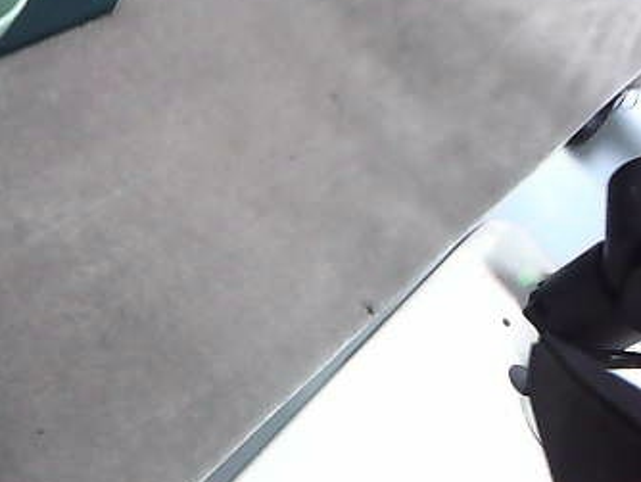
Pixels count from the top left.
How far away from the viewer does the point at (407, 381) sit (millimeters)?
511 millimeters
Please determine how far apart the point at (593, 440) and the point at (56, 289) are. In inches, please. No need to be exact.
14 inches
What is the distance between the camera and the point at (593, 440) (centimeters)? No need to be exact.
11 centimeters
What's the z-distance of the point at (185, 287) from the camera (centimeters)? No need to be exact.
47 centimeters
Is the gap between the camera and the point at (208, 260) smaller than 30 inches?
Yep
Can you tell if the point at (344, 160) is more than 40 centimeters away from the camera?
Yep
